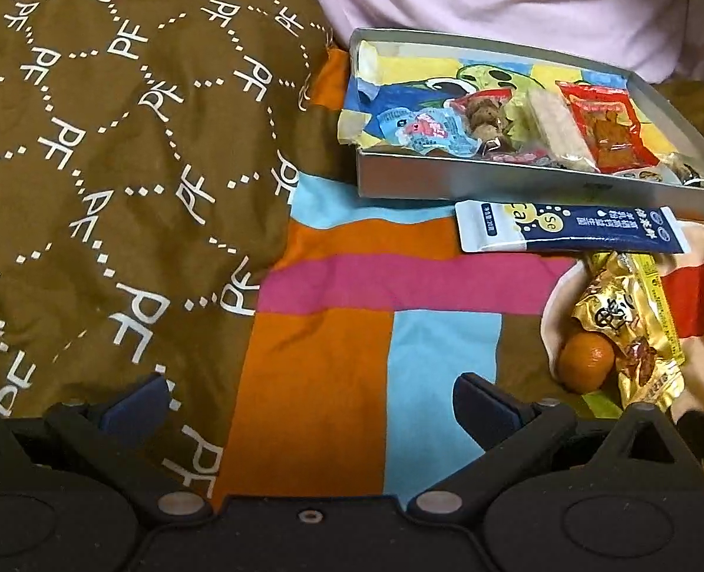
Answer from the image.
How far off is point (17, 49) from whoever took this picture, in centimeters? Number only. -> 21.2
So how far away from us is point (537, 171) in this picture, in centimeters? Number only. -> 25.7
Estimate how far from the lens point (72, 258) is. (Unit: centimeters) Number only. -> 18.2
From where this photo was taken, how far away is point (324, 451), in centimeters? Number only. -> 18.9
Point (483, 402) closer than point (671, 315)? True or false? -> true
